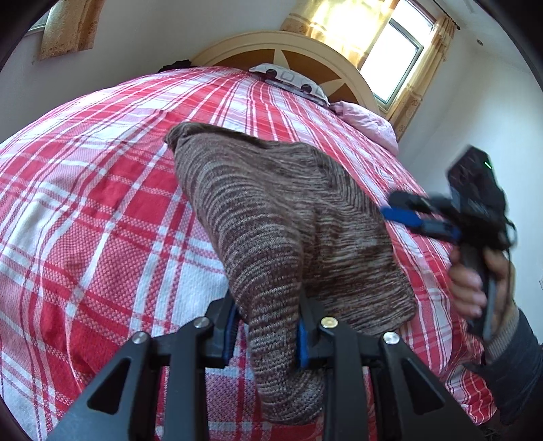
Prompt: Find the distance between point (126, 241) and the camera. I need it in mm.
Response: Around 119 millimetres.

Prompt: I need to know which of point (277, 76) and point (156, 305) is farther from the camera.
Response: Point (277, 76) sits farther back.

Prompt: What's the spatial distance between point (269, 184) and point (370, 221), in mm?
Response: About 110 millimetres, straight-line.

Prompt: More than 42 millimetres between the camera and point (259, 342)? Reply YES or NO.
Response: YES

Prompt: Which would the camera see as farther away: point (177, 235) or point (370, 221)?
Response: Point (370, 221) is farther.

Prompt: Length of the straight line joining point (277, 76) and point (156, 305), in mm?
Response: Straight line: 1540 millimetres.

